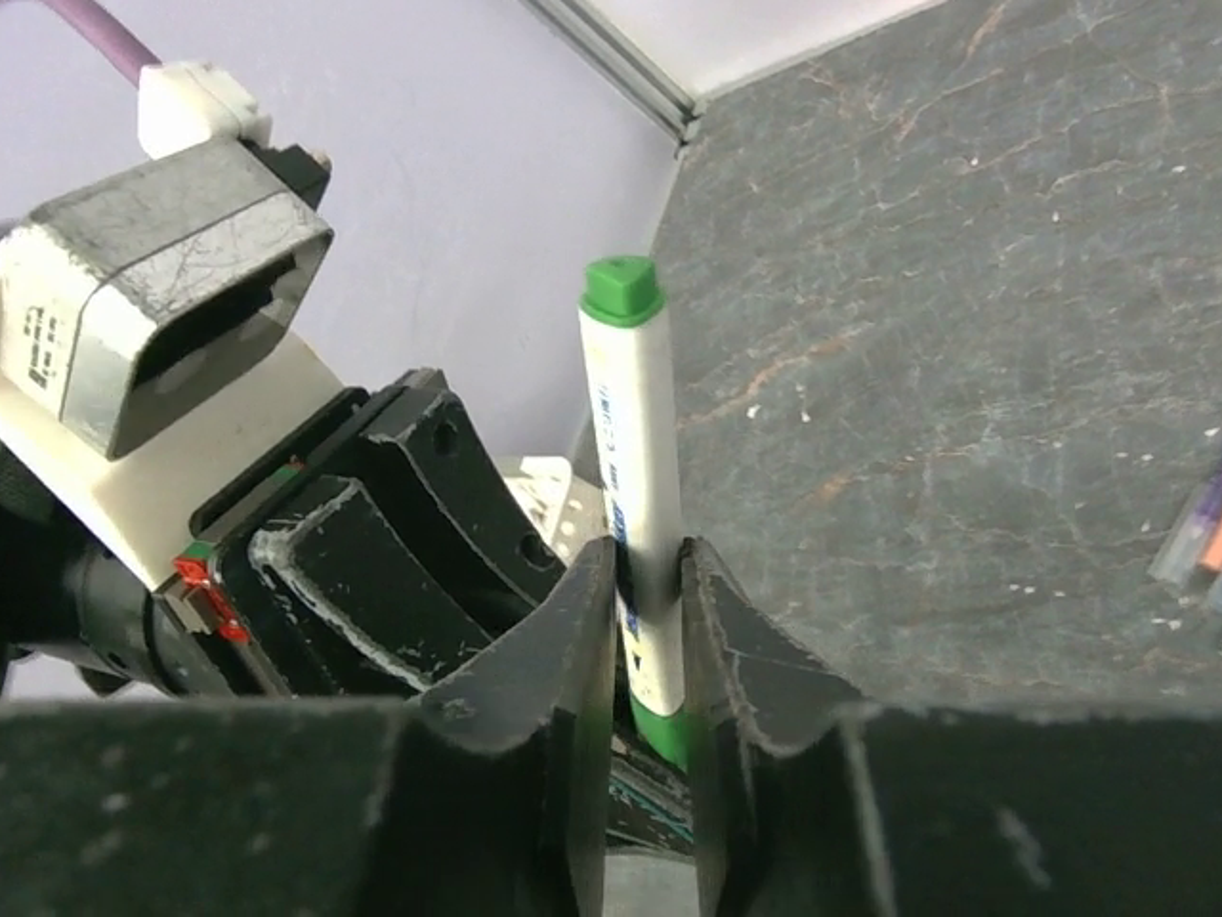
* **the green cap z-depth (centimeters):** 11
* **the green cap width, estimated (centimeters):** 1
